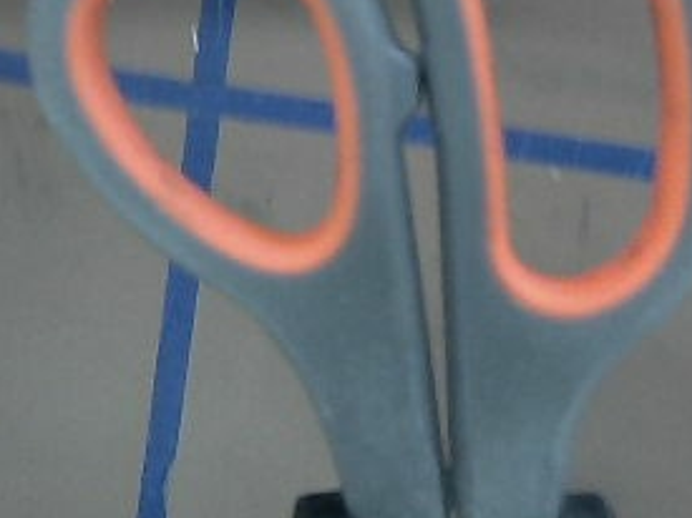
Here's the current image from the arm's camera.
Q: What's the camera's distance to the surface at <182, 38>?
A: About 34.8 cm.
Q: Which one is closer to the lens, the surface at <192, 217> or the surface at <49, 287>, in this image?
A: The surface at <192, 217>.
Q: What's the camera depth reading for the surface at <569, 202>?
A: About 35.9 cm.
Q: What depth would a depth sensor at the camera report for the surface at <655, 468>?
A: About 38.2 cm.
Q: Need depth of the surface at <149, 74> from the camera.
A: About 35.1 cm.
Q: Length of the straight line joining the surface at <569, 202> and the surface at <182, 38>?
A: About 12.8 cm.
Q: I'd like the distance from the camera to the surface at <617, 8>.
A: About 34.2 cm.
